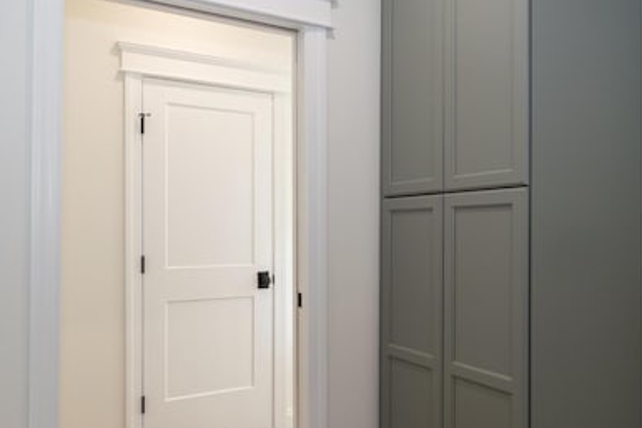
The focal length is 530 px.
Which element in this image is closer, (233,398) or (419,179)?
(419,179)

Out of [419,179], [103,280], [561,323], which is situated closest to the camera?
[561,323]

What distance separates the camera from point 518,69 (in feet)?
5.68

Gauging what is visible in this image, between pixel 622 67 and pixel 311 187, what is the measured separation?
49.1 inches

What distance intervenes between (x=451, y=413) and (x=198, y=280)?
179cm

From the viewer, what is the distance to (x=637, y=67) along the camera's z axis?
78.4 inches

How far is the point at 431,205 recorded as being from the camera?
208cm

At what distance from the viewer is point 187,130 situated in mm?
3187

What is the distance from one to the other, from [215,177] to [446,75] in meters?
1.69

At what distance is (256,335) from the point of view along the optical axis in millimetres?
3362

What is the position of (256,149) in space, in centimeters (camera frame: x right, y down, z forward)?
(-41, -41, 341)

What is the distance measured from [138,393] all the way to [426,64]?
2304 mm

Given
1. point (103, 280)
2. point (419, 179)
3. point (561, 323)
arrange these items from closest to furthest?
point (561, 323) → point (419, 179) → point (103, 280)

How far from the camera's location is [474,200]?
1.87m

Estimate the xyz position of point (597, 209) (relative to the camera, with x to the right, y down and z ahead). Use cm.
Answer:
(97, -1, 184)

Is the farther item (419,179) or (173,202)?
(173,202)

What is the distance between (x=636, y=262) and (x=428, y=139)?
35.6 inches

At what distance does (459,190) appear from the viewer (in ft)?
6.41

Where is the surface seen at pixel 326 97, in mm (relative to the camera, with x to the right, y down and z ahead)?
(26, -491, 2286)

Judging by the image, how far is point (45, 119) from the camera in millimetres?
1768

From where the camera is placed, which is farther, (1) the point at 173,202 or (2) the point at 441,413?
(1) the point at 173,202

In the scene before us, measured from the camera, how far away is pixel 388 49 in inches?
94.1

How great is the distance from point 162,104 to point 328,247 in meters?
1.49
